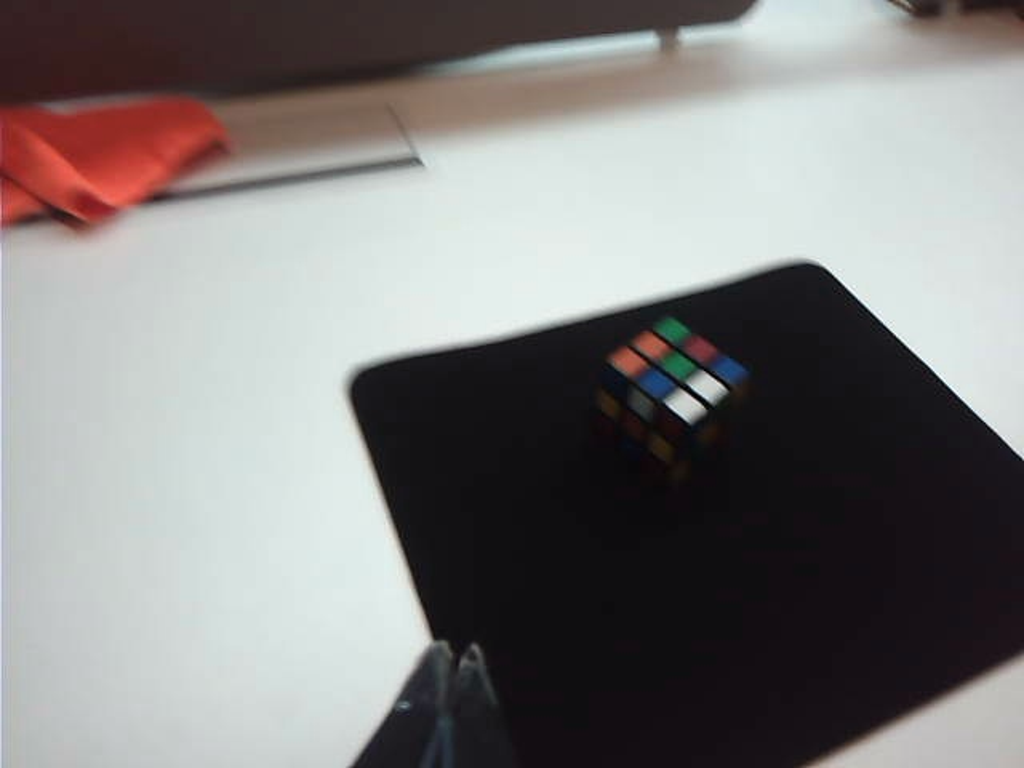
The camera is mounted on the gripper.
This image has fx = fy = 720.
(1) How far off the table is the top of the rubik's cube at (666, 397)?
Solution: 62 mm
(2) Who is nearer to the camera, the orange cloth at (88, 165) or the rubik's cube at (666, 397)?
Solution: the rubik's cube
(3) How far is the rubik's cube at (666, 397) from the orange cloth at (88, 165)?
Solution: 458 mm
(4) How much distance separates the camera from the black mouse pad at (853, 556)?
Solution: 385 mm
